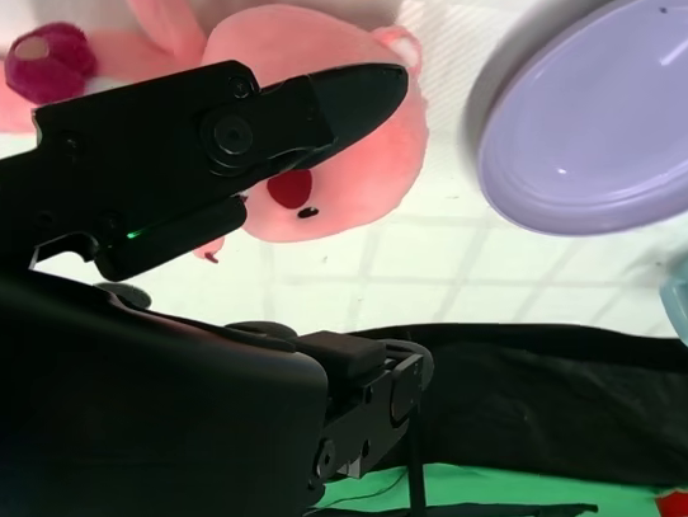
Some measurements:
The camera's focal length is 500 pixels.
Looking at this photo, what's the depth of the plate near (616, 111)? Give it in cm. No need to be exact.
about 31 centimeters
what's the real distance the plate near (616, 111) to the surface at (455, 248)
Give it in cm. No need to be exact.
about 16 centimeters
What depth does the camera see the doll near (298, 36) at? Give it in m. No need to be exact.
about 0.21 meters
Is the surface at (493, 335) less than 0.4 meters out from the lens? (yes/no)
no
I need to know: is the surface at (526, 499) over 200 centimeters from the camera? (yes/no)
no
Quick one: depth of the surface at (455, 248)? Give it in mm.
about 427 millimeters
